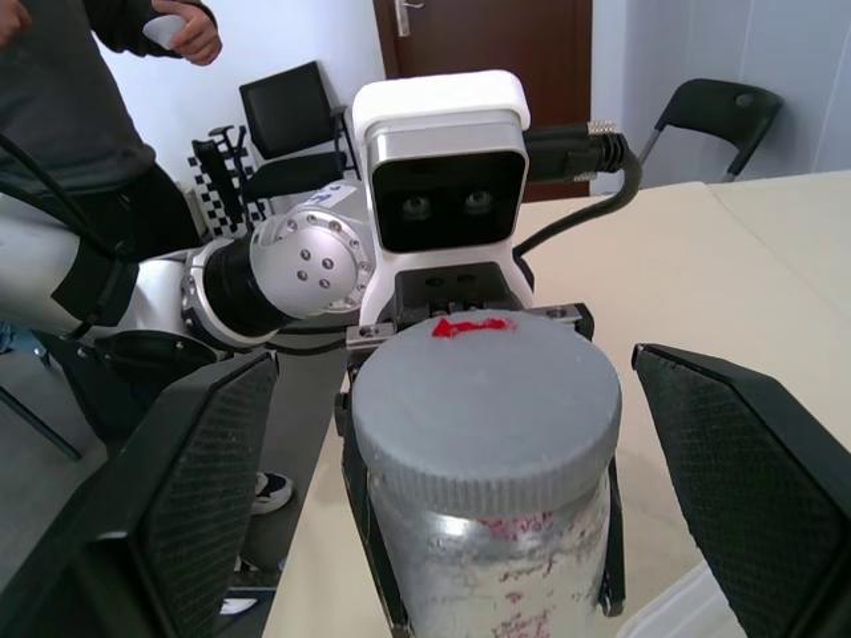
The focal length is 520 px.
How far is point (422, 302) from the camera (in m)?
0.156
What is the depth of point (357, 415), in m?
0.091
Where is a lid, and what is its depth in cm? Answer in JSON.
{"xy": [486, 411], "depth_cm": 8.7}
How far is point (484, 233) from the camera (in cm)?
16.2
